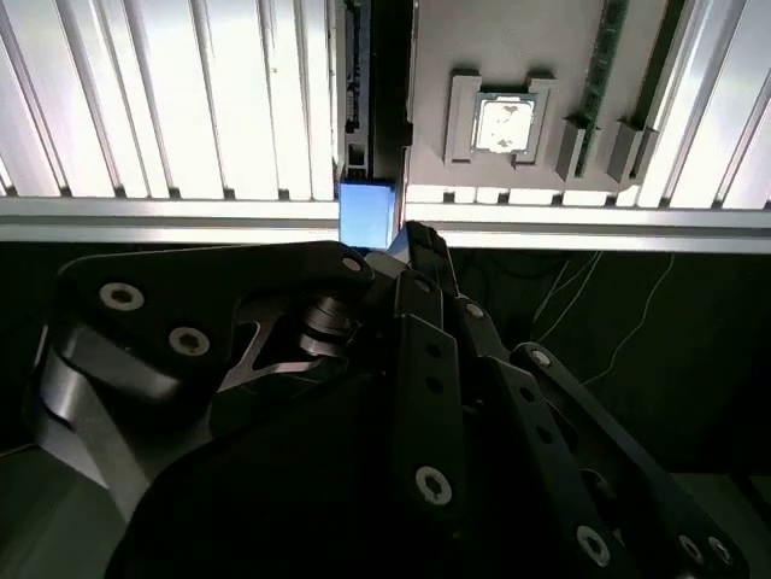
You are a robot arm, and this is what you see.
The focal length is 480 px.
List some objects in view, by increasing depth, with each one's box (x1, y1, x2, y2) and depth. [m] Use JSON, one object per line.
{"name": "green RAM module", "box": [576, 0, 629, 176], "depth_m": 0.269}
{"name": "gray fixture plate", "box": [406, 0, 666, 191], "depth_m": 0.281}
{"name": "silver CPU chip", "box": [473, 93, 536, 154], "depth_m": 0.296}

